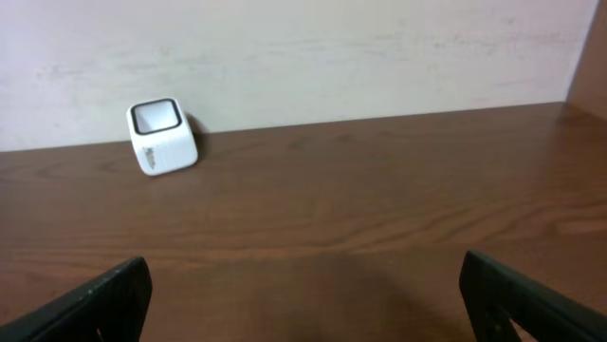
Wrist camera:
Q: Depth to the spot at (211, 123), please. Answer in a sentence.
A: The depth of the spot at (211, 123) is 606 mm.
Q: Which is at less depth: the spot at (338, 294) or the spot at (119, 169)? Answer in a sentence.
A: Of the spot at (338, 294) and the spot at (119, 169), the lower depth value goes to the spot at (338, 294).
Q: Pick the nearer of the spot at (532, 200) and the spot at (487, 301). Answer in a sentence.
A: The nearer to the camera, of the spot at (532, 200) and the spot at (487, 301), is the spot at (487, 301).
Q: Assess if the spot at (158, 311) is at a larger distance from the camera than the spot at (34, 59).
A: no
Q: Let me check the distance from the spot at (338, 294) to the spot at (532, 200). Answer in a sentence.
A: Measured point to point, the spot at (338, 294) and the spot at (532, 200) are 266 mm apart.
